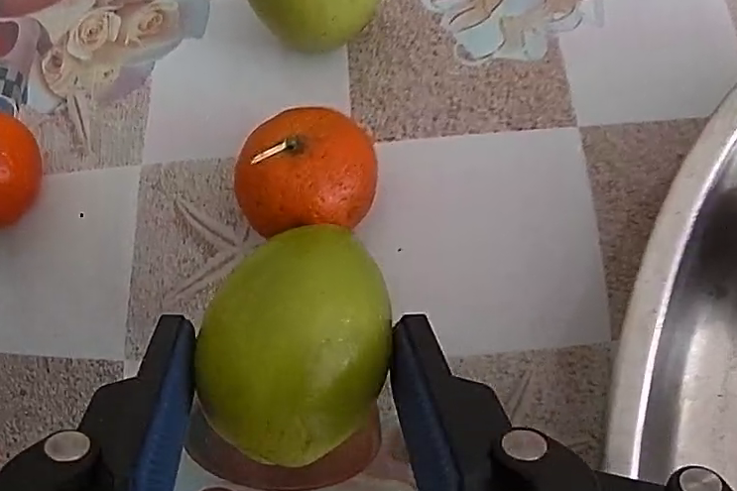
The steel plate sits 5 inches from the camera.
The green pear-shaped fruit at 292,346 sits 4 inches from the camera.
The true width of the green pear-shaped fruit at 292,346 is 2 inches.
